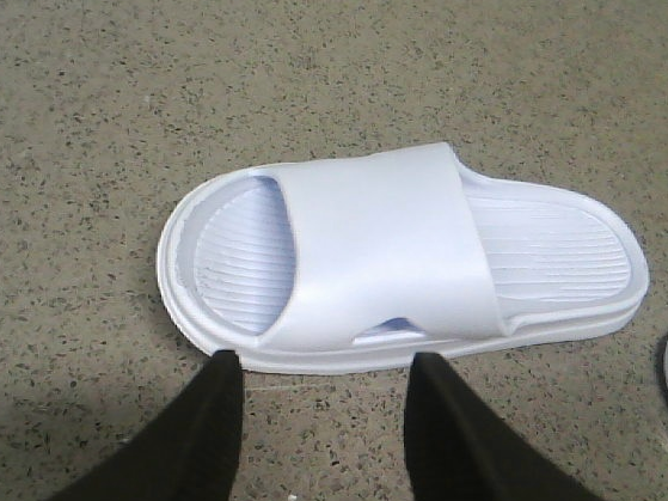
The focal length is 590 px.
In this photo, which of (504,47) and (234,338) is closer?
(234,338)

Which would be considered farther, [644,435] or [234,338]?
[644,435]

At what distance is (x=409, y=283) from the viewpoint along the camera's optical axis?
0.738 feet

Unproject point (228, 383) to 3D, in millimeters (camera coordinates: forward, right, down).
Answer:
(96, -17, 21)

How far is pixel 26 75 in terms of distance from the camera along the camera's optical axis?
0.28 m

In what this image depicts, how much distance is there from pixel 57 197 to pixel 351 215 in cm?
12.6

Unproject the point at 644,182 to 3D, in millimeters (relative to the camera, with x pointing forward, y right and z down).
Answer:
(385, 201, -44)

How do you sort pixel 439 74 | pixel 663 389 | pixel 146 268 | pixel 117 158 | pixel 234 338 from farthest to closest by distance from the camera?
pixel 439 74, pixel 663 389, pixel 117 158, pixel 146 268, pixel 234 338

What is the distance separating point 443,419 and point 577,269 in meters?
0.22

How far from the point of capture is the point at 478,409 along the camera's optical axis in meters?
0.09

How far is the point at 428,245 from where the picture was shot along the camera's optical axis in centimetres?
23.1

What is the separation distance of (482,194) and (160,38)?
0.620 ft

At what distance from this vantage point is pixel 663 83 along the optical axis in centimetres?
45.2

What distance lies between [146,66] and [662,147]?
34.2 cm

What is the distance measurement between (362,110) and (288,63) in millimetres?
50

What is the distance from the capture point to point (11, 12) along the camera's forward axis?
29.2 cm

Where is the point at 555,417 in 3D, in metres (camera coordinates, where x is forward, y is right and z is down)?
(0.276, 0.101, 0.076)

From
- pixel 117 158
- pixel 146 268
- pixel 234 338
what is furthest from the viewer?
pixel 117 158

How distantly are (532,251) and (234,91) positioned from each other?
0.17 m

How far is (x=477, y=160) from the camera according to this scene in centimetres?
34.5

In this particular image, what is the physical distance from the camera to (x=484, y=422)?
89 millimetres

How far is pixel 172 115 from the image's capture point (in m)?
0.29

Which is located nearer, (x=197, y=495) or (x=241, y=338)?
(x=197, y=495)
